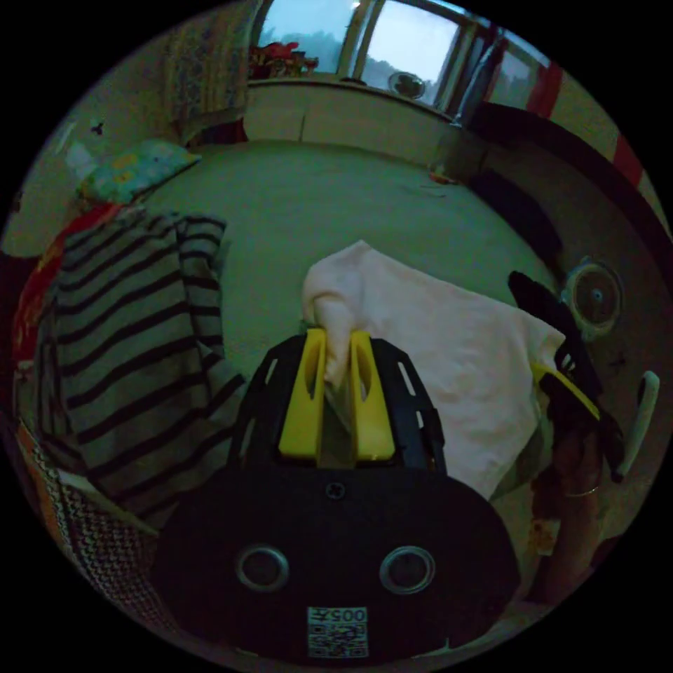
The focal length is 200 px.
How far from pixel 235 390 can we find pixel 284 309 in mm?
151

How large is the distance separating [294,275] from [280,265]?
0.042 meters

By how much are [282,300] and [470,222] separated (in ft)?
2.903

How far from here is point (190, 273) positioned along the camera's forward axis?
226 millimetres

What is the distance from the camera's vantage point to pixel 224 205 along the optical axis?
42.9 cm

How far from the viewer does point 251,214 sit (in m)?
0.419

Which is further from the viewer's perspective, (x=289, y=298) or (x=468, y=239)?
(x=468, y=239)

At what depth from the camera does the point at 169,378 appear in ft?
0.580

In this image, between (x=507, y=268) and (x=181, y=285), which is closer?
(x=181, y=285)

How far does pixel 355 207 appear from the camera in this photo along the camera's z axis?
0.505 metres

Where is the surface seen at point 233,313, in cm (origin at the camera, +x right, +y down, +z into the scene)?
(-17.6, -4.9, 29.7)

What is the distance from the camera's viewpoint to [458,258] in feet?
1.568

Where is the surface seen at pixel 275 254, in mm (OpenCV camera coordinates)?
(-131, -181, 366)

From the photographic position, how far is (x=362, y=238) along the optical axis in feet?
1.420

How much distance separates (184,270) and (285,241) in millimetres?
231

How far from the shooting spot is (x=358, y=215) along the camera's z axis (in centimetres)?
48.6

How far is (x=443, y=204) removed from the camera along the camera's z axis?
69.7 centimetres

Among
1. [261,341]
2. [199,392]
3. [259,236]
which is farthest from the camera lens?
[259,236]

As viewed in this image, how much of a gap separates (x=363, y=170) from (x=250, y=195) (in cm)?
60.4

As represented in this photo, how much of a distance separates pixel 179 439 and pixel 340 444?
20.6 cm

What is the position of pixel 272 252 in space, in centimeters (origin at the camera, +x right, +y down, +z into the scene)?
(-13.9, -18.7, 36.7)

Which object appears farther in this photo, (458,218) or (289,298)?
(458,218)

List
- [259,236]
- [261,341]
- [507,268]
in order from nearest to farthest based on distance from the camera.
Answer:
[261,341]
[259,236]
[507,268]
